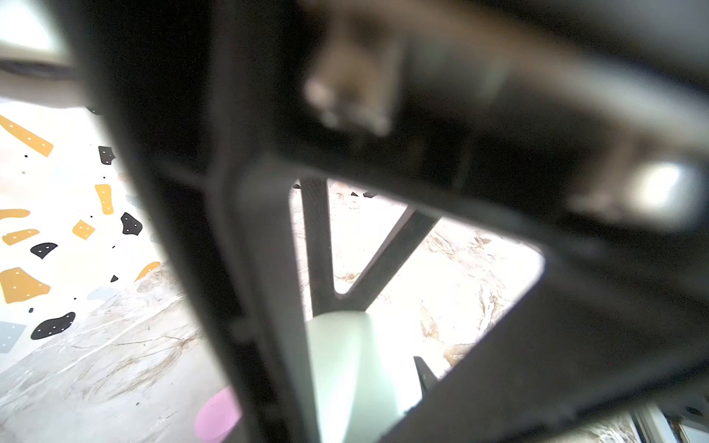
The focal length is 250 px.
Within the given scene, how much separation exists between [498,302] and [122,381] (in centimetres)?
50.7

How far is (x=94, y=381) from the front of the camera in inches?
12.20

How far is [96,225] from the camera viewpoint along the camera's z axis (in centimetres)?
41.9

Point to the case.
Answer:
[346, 368]

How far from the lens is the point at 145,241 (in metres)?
0.488

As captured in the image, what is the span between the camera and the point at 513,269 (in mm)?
405

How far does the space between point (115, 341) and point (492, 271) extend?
581 mm

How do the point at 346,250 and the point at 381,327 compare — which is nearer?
the point at 381,327

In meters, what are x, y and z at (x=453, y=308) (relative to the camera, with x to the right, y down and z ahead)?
(0.148, 0.099, 0.355)

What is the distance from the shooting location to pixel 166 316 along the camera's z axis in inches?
15.13

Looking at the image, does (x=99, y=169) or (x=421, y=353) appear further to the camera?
(x=99, y=169)

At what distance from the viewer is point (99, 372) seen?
0.320m

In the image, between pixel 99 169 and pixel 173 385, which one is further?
pixel 99 169

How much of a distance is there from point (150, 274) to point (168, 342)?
18.7 cm

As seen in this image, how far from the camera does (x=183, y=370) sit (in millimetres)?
314

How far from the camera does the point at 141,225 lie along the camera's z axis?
1.566 feet

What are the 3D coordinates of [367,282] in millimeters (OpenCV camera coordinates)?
(7, 19, 104)

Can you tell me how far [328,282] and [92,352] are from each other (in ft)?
1.471
